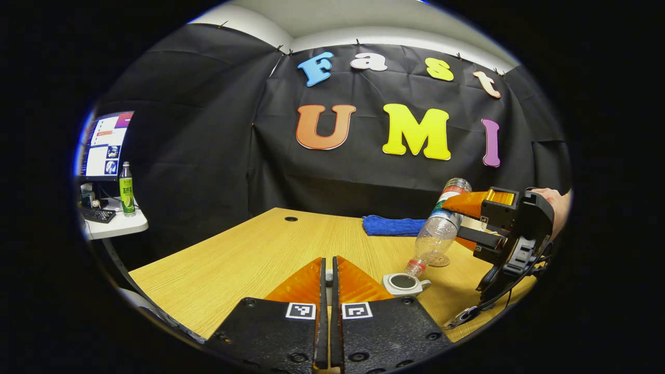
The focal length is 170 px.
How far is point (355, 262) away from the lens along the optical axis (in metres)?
0.359

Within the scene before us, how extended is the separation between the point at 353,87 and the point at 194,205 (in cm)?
110.3

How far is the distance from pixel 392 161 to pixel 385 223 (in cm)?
33.0

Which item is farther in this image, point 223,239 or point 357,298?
point 223,239

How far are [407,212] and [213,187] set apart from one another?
0.949 meters

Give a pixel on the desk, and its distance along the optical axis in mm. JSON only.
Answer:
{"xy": [249, 254], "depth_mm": 321}

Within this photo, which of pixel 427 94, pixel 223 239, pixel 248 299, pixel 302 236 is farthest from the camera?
pixel 427 94

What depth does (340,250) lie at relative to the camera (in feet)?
1.381

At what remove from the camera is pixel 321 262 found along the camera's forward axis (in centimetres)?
13.6

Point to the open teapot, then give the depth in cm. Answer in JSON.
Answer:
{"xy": [404, 283], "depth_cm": 18.7}

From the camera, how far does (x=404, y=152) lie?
71.6cm

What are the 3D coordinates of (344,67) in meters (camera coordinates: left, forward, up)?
(-0.086, 0.795, 0.910)

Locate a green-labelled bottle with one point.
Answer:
(126, 189)

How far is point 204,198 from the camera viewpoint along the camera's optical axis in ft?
2.044

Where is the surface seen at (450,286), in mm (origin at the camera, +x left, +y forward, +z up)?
(-246, 221, -225)

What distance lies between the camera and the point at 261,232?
18.41 inches

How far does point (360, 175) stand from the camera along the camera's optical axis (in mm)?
758

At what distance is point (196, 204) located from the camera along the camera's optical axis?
22.99 inches

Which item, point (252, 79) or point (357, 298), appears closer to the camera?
point (357, 298)

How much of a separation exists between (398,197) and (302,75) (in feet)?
3.473
